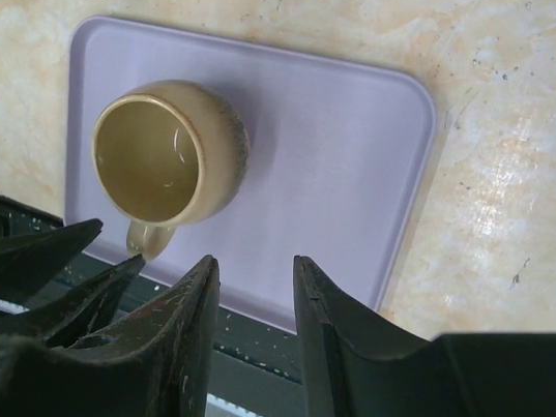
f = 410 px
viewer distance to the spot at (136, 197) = 11.1 in.
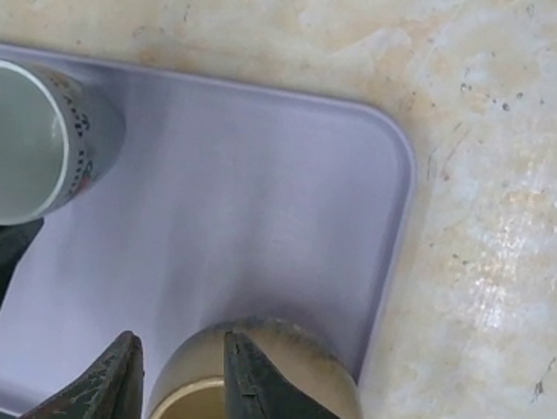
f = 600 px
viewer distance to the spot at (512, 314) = 12.2 in.
